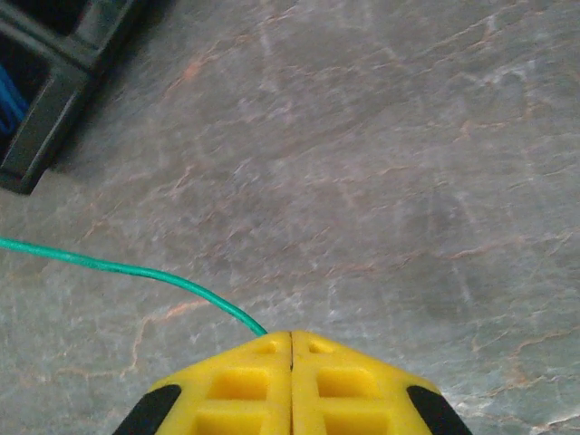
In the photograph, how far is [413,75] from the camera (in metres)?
0.206

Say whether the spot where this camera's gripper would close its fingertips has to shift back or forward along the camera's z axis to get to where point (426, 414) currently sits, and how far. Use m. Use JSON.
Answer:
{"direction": "back", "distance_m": 0.037}

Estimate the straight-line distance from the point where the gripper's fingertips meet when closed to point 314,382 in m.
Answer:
0.027

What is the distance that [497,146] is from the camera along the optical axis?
19.1 centimetres

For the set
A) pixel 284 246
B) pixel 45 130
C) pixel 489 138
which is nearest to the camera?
pixel 489 138

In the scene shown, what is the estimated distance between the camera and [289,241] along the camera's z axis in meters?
0.235

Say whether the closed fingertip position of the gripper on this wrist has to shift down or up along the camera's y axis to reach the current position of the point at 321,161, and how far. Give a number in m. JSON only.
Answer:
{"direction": "up", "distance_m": 0.069}

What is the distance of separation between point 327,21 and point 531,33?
0.114 m

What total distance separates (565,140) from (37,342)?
43.5 centimetres

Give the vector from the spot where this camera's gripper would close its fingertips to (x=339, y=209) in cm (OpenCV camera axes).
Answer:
(2.8, -3.8, 13.0)

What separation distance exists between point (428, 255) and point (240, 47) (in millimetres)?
187

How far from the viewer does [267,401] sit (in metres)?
0.060

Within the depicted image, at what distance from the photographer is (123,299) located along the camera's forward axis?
28.8 cm

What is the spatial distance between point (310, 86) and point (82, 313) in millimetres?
269

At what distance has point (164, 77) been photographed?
27.1 centimetres

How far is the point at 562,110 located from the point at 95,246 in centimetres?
33.8

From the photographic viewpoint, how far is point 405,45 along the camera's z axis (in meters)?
0.208

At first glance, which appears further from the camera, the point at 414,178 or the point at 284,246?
the point at 284,246

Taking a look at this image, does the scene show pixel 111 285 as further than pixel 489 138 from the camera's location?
Yes

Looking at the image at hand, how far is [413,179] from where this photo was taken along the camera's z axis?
207 millimetres

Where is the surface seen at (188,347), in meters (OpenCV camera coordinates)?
(-0.079, 0.100, 0.266)

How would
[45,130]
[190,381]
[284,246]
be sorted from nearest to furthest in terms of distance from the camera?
[190,381] < [284,246] < [45,130]

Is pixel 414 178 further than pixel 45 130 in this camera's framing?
No

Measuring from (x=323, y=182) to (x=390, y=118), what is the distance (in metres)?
0.056

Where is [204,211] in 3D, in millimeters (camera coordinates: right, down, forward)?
(-65, -2, 259)

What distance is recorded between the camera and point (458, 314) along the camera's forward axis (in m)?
0.199

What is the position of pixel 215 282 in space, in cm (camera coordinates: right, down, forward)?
(-5.7, 4.9, 25.7)
